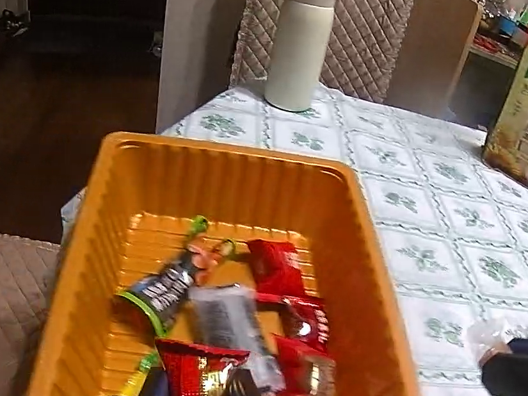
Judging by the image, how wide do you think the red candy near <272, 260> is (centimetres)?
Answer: It's about 3.6 centimetres across.
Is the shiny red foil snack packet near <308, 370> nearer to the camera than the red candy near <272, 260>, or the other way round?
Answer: That would be the shiny red foil snack packet.
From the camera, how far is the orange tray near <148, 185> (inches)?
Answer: Estimated at 15.7 inches.
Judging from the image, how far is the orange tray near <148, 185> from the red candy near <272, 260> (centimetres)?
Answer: About 12.4 centimetres.
